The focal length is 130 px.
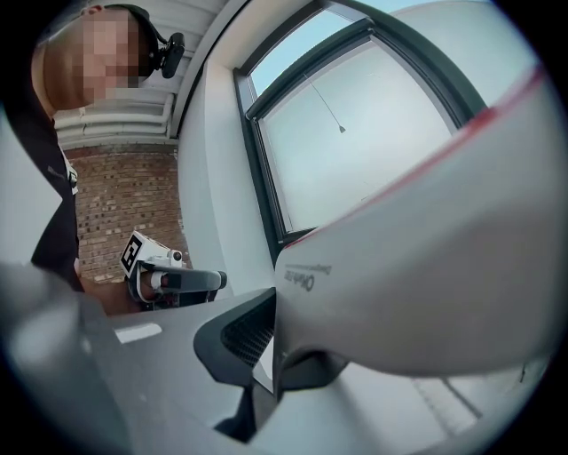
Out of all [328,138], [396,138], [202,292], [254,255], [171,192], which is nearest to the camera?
[202,292]

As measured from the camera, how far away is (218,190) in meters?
0.54

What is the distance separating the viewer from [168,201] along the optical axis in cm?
118.2

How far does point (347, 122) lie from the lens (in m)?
0.42

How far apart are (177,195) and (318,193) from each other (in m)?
1.53

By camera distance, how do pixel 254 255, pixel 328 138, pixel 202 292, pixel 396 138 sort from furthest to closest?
pixel 254 255 > pixel 328 138 > pixel 396 138 > pixel 202 292

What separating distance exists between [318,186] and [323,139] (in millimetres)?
210

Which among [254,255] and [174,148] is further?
[174,148]

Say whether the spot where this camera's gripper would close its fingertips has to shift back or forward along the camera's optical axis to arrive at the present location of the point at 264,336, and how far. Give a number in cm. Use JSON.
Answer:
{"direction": "back", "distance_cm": 2.1}

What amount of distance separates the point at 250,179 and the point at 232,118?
0.43 meters

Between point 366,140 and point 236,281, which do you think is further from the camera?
point 236,281

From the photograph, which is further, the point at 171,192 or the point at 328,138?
the point at 171,192

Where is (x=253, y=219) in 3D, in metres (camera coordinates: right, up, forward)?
(-0.152, 0.029, 0.652)

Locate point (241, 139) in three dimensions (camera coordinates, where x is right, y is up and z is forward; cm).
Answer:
(-24.9, 51.2, 69.1)

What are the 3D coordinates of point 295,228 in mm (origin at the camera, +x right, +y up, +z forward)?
(61, -15, 680)

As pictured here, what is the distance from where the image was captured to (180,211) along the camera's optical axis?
1.26 meters

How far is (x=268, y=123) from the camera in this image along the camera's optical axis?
71.6cm

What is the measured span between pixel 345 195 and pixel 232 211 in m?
0.48

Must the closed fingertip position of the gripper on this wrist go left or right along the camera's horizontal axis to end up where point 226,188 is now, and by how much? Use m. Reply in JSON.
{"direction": "left", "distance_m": 0.255}

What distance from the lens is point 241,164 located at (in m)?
0.66

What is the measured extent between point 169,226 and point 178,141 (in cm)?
110.1

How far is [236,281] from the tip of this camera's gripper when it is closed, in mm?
493

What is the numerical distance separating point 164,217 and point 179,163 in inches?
23.54

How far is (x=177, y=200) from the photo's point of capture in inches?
49.36

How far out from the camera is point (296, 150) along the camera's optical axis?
0.61 m

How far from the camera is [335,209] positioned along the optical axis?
1.712 ft

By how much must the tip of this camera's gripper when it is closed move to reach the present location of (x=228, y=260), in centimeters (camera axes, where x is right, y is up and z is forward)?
(-22.1, -9.0, 41.1)
